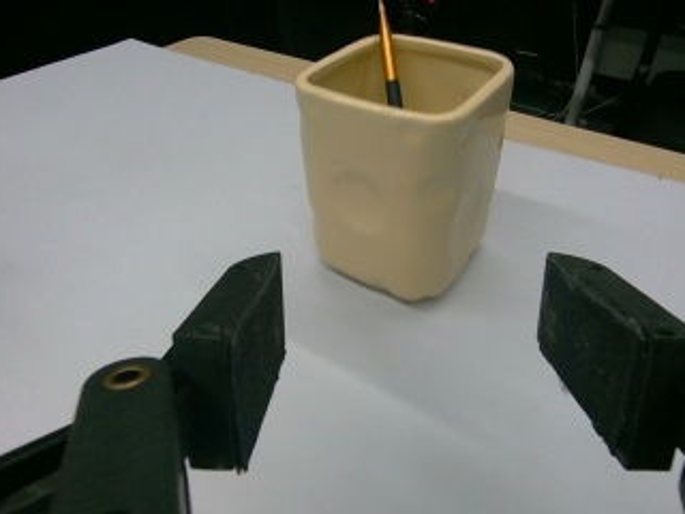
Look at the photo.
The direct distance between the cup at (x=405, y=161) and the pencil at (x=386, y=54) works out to 8.3 centimetres.
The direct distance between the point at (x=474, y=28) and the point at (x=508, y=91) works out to 195.4 centimetres.
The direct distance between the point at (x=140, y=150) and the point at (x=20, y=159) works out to 9.1 centimetres.
